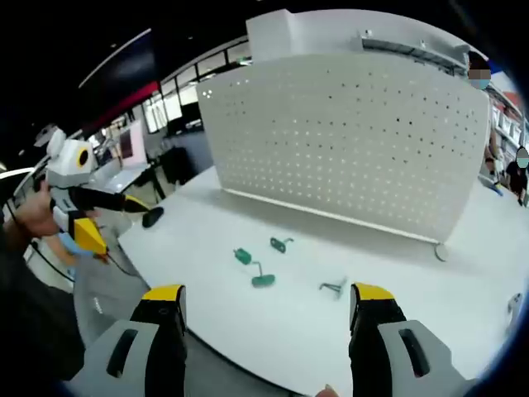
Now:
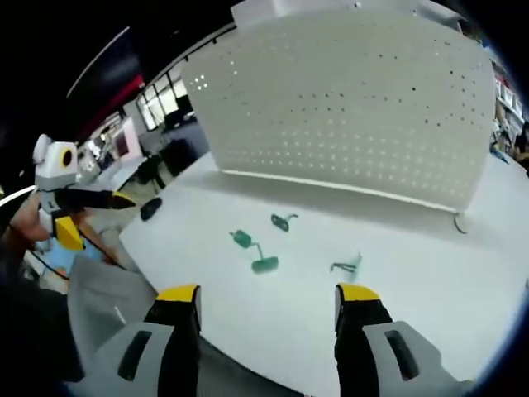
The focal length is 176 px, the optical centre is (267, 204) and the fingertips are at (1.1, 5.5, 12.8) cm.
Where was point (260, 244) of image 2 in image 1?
[260, 263]
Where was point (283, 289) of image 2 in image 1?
[279, 303]
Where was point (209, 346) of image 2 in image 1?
[211, 351]
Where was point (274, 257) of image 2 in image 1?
[271, 275]
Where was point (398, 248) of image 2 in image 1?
[381, 273]
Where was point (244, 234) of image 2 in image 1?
[245, 252]
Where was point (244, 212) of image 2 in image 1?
[245, 232]
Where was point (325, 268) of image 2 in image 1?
[315, 287]
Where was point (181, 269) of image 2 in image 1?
[183, 278]
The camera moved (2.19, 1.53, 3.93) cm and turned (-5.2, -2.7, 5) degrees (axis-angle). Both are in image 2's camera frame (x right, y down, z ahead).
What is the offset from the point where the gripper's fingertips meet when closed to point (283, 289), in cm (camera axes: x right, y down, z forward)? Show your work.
Same point in image 1: (279, 303)
Lens distortion: too large to triangulate
Depth ≈ 23.8 cm
Right of the camera ≈ 2.3 cm
Down from the camera ≈ 12.5 cm
Offset = (right, down, depth) − fingertips = (2.3, 12.5, 23.8) − (1.1, 5.5, 12.8) = (1.2, 7.0, 11.0) cm
If I closed now, would that point be between the fingertips? no
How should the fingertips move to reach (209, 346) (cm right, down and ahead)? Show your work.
Same point in image 1: (211, 351)
Lens distortion: too large to triangulate
Depth ≈ 18.7 cm
Right of the camera ≈ -8.7 cm
Down from the camera ≈ 21.3 cm
Offset = (right, down, depth) − fingertips = (-8.7, 21.3, 18.7) − (1.1, 5.5, 12.8) = (-9.8, 15.8, 5.9) cm
If I closed now, would that point be between the fingertips? no
